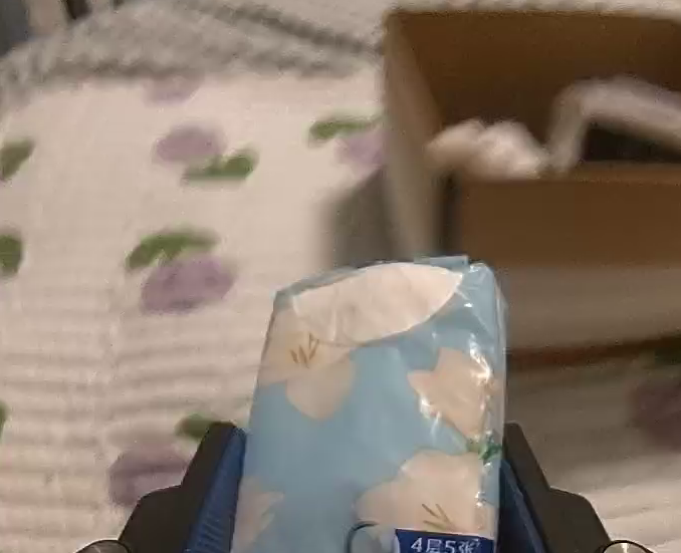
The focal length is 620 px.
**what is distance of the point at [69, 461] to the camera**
25.9 centimeters from the camera.

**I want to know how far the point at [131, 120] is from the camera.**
Estimated at 41.6 centimeters.

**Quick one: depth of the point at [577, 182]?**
20.3 centimeters.

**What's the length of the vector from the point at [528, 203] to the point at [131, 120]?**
Around 31.1 centimeters.

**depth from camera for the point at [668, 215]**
I'd estimate 21.2 centimeters.

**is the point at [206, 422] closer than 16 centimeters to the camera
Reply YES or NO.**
NO.

